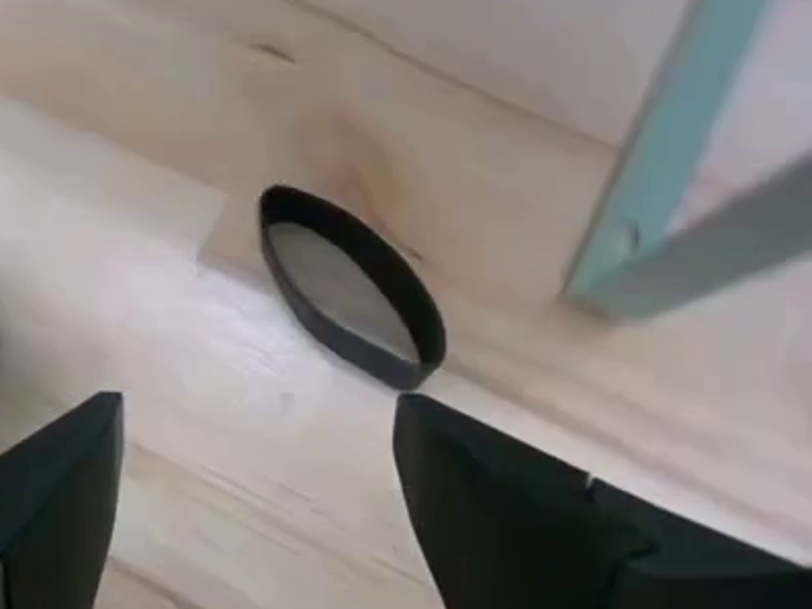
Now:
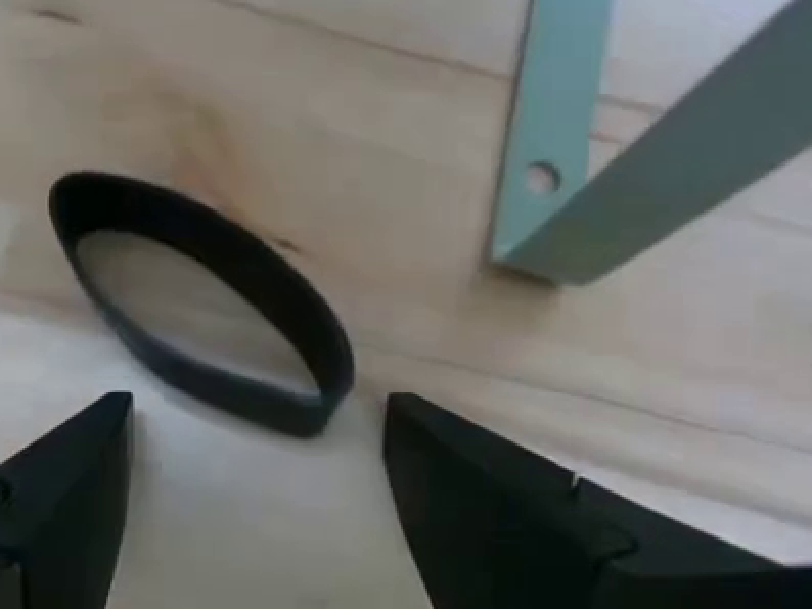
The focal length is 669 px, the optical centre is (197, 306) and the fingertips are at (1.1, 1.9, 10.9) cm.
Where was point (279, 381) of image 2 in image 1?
[391, 349]
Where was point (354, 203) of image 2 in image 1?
[474, 230]
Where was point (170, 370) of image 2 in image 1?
[316, 327]
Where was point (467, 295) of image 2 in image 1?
[544, 312]
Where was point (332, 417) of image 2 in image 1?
[424, 381]
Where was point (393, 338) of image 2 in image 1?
[483, 333]
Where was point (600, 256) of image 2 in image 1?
[650, 305]
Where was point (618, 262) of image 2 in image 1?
[656, 311]
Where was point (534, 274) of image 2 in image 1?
[598, 309]
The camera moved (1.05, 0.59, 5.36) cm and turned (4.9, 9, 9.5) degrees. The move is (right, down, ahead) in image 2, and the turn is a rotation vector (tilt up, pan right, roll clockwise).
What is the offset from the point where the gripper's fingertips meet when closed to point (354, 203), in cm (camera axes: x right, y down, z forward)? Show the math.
Match in image 1: (474, 230)
Lens distortion: small
With the camera's turn undone = (474, 230) rotated by (-4.9, -9, -9.5) degrees = (346, 256)
Parallax in y = 256 - 203 = 53 px
Pixels from centre = 256 - 306 = -50 px
Depth = (focal length * move down - pixels from centre * move ahead) / parallax = (669 * 0.59 - (-50) * 5.36) / 53 = (394.71 - (-268)) / 53 = 662.71 / 53 = 12.5 cm
Right of the camera = (x - centre x) * depth / focal length = (354 - 197) * 12.5 / 669 = 2.9 cm
Down from the camera = (y - centre y) * depth / focal length = (203 - 306) * 12.5 / 669 = -1.9 cm
Offset = (right, down, depth) - fingertips = (2.9, -1.9, 12.5) - (1.1, 1.9, 10.9) = (1.8, -3.8, 1.6) cm
Between the fingers? no
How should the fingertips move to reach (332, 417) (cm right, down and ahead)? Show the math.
Match in image 1: (424, 381)
Lens distortion: small, but the shift is too small to rely on once the turn is undone
Depth ≈ 11.3 cm
Right of the camera = (x - centre x) * depth / focal length = (332 - 197) * 11.3 / 669 = 2.3 cm
Down from the camera = (y - centre y) * depth / focal length = (417 - 306) * 11.3 / 669 = 1.9 cm
Offset = (right, down, depth) - fingertips = (2.3, 1.9, 11.3) - (1.1, 1.9, 10.9) = (1.2, 0.0, 0.4) cm
Between the fingers? yes
